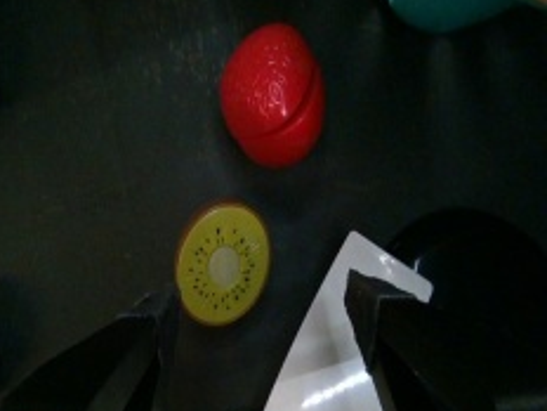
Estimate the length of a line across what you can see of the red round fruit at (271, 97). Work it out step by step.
Actual size ≈ 5.6 cm
Edge pixels: (225, 124), (319, 71)
Apparent size = √((319 - 225)² + (124 - 71)²) = 108 px
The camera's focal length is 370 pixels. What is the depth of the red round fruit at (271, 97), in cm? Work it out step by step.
Depth = focal length × actual size / apparent size = 370 × 5.6 / 108 = 19.2 cm
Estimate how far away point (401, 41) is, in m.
0.23
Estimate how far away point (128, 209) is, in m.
0.24
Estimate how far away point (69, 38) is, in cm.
24.3
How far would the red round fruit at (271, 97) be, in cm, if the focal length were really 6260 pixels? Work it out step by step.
Depth = focal length × actual size / apparent size = 6260 × 5.6 / 108 = 324.6 cm
